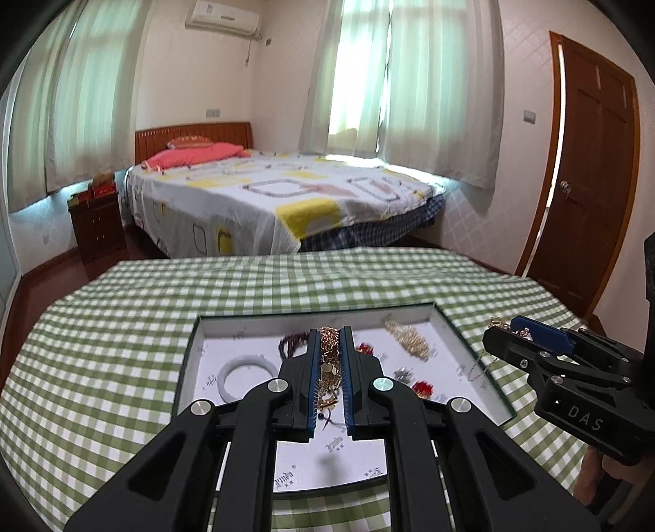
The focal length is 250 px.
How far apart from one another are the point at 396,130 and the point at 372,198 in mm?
997

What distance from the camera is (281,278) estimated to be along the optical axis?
439 millimetres

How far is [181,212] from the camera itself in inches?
33.07

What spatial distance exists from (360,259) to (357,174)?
90.2cm

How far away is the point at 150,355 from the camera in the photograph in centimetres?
25.0

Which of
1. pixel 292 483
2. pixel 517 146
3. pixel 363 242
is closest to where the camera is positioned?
pixel 292 483

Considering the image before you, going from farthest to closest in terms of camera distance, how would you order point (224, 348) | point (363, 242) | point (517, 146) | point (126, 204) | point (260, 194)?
1. point (126, 204)
2. point (517, 146)
3. point (363, 242)
4. point (260, 194)
5. point (224, 348)

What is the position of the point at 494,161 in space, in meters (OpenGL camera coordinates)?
(1.080, 0.743, -1.275)

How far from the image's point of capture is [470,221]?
1559mm

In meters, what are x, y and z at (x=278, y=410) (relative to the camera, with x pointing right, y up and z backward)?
(-0.016, -0.042, -0.068)

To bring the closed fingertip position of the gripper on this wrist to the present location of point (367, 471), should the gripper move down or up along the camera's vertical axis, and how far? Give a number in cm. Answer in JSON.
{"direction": "down", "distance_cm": 14.0}

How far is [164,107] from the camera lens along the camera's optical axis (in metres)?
1.590

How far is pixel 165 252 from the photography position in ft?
3.679

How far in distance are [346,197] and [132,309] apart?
2.142 ft

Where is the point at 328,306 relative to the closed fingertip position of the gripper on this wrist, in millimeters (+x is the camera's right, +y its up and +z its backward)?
(-4, -14, -249)

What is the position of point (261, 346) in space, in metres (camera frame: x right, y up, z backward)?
(-0.086, -0.090, -0.295)

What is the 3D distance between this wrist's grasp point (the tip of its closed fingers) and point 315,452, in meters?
0.139

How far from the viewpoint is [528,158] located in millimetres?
1133

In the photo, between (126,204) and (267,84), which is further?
(267,84)

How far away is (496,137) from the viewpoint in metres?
1.188

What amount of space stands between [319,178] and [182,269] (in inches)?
29.71

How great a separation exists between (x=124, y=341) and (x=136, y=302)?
0.316 ft

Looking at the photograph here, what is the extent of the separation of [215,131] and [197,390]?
8.924 ft

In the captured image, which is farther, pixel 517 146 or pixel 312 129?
pixel 312 129

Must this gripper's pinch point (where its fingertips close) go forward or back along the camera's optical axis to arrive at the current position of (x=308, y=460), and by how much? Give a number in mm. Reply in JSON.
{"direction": "forward", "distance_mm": 47}

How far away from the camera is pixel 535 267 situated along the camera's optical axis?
4.412 ft

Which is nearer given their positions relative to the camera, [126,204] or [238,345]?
[238,345]
